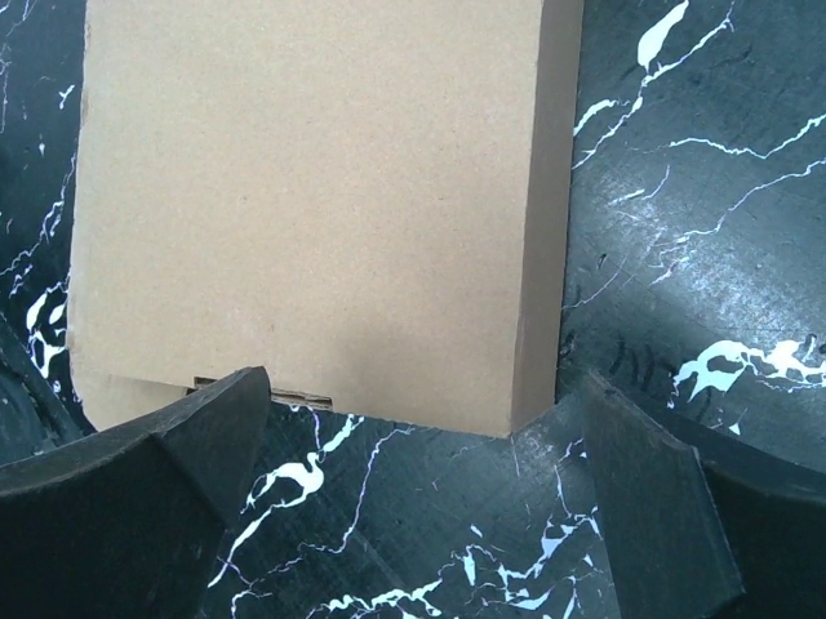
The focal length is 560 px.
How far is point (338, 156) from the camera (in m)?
0.185
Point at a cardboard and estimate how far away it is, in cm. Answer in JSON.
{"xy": [328, 141], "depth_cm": 18.6}
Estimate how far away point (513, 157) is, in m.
0.165
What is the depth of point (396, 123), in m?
0.178
